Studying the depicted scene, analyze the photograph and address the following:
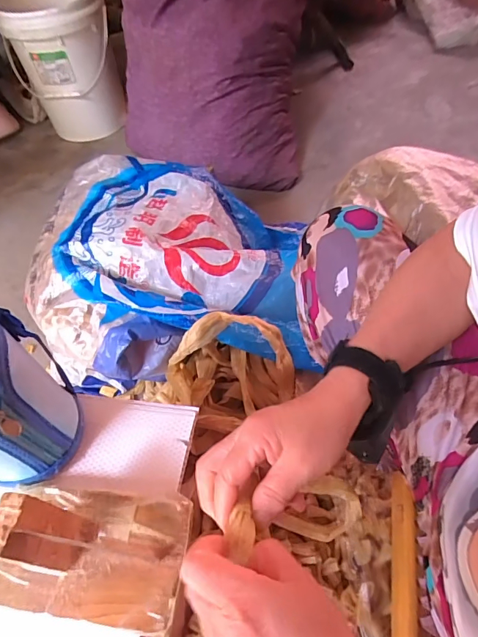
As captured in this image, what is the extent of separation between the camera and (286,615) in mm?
209

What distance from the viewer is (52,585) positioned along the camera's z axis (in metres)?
0.292

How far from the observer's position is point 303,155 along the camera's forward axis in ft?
4.018

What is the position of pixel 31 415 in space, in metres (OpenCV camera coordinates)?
(-0.155, 0.073, 0.316)

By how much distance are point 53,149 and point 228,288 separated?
100.1 centimetres

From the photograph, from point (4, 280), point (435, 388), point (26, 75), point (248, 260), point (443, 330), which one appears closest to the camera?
point (443, 330)

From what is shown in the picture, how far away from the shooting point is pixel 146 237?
0.692m

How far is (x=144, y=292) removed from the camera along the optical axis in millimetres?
655

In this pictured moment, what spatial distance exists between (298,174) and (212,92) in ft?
0.984

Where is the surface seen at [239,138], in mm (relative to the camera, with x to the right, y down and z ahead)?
(3, -459, 1115)

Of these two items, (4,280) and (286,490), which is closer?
(286,490)

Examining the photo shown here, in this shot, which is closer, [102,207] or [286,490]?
[286,490]

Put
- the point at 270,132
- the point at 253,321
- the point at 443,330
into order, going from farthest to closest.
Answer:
1. the point at 270,132
2. the point at 253,321
3. the point at 443,330

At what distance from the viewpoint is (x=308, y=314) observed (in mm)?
469

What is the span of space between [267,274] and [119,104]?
101.5 centimetres

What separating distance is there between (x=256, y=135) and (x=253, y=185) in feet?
0.404

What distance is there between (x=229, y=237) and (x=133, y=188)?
193mm

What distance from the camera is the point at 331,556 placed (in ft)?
1.656

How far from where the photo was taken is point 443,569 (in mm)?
347

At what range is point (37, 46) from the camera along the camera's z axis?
118.0 cm

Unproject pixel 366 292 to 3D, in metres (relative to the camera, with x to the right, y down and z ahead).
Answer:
(0.129, -0.025, 0.421)

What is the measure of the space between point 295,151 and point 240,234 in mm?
476

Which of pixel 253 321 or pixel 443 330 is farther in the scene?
pixel 253 321
